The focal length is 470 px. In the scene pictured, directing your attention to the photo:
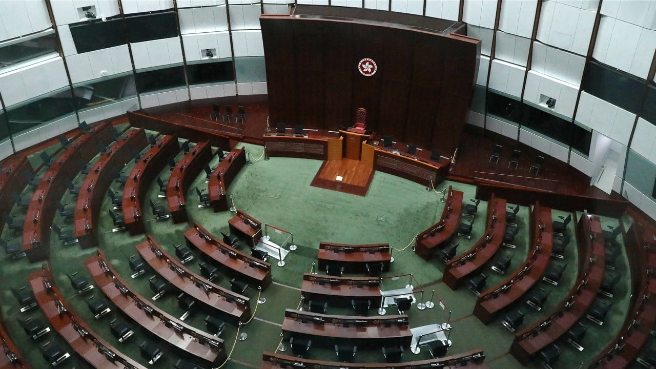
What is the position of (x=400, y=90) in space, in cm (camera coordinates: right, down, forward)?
(214, -278, 1413)

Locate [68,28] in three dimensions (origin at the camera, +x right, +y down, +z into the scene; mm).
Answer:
(-7712, -4637, 14109)

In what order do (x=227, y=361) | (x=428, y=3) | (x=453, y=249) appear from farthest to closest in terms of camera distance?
(x=428, y=3), (x=453, y=249), (x=227, y=361)

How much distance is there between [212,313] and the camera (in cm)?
974

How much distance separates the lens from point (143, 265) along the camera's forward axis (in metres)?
10.8

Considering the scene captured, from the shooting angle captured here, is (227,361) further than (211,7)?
No

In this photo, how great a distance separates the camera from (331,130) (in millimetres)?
15273

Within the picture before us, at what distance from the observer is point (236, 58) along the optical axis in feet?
54.9

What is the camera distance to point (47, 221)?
1163 centimetres

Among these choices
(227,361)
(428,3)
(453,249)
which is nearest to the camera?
(227,361)

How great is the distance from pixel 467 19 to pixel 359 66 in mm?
3464

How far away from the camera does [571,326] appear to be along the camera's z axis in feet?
29.9

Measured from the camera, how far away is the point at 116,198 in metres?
12.6

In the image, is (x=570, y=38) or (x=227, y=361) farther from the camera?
(x=570, y=38)

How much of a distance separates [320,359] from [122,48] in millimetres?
11780

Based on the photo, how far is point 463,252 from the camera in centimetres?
1138

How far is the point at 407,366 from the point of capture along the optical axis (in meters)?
8.33

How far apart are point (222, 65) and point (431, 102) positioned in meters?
7.59

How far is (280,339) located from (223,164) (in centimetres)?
596

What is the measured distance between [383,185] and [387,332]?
18.0ft

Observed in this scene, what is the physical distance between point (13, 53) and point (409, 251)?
39.7 feet

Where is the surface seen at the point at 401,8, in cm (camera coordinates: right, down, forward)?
(227, -548, 1477)
